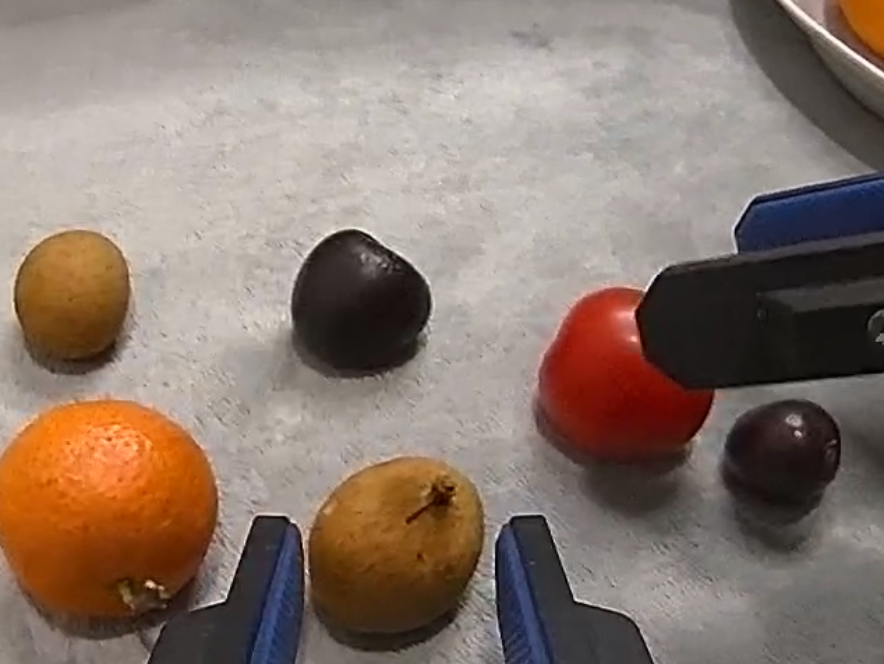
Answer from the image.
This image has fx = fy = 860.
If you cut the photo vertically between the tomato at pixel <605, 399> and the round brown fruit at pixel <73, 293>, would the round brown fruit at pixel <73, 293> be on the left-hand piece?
yes
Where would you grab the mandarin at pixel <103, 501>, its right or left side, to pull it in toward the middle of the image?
right
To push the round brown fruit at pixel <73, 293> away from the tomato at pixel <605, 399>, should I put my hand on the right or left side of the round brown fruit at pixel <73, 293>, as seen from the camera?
right
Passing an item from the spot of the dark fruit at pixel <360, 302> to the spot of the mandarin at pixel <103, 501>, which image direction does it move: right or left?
left
